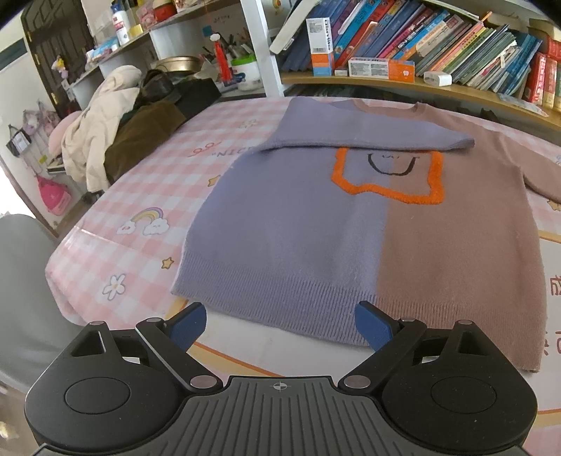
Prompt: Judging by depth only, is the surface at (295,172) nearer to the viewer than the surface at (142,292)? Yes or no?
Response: no

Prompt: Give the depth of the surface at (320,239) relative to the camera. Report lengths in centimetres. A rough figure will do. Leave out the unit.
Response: 23

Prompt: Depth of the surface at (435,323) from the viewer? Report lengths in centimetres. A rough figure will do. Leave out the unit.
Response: 16

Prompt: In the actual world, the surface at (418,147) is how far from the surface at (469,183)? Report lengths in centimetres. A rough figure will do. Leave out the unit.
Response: 8

